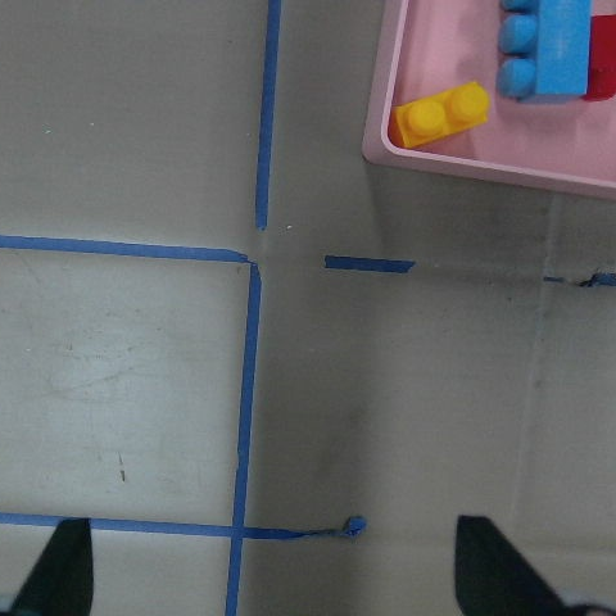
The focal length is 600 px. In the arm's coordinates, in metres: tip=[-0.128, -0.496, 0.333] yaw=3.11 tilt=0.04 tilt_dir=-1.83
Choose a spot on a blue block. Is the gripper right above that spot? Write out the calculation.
Blue block: pixel (544, 32)
Spot straight below the gripper: (245, 349)
Gap right in the image ~ 0.224 m
Gap up in the image ~ 0.237 m
Image right, in the arm's axes = (cos(yaw), sin(yaw)) = (cos(3.11), sin(3.11)) = (-1.000, 0.032)
Image up, in the arm's axes = (-sin(yaw), cos(yaw)) = (-0.032, -1.000)
Move = gap right * image right + gap up * image up = 0.224 * (-1.000, 0.032) + 0.237 * (-0.032, -1.000) = (-0.232, -0.230) m
Target = tip + move = (-0.128, -0.496) + (-0.232, -0.230) = (-0.360, -0.726) m
Distance to move = sqrt((-0.232)**2 + (-0.230)**2) = 0.327 m
Lined up (within 0.02 m)? 0.327 >= 0.02, so no
